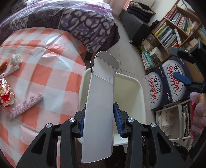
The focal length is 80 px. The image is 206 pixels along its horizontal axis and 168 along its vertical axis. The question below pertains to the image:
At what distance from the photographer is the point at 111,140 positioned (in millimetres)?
79

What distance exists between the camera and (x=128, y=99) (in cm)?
33.7

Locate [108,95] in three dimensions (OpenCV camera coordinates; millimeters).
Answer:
(10, 14, 110)

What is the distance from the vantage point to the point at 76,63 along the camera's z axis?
0.24m

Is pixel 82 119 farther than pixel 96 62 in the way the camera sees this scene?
No

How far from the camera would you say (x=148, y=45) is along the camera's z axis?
2.464 ft

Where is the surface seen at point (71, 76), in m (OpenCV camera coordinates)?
(-0.080, -0.023, 0.198)

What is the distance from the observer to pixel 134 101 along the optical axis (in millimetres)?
295

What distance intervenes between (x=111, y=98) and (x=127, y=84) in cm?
20.4

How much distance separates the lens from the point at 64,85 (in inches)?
7.23

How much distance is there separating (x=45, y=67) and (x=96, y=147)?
0.22m

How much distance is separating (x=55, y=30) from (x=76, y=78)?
0.30 metres

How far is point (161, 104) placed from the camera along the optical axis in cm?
51.7

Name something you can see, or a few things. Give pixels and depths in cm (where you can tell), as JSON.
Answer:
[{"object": "white trash bin", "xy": [140, 93], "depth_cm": 27.4}, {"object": "orange-checked table", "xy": [49, 80], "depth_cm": 17.5}, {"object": "red snack wrapper", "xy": [5, 93]}, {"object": "white strip", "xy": [11, 70]}, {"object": "lilac frilly strip", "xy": [24, 107]}, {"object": "flattened white carton", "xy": [99, 107], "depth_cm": 9.5}]

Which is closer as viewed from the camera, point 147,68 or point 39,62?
point 39,62

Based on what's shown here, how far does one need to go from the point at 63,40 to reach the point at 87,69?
6.98 inches

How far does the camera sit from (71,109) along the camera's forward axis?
0.540ft

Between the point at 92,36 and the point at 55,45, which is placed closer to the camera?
the point at 55,45
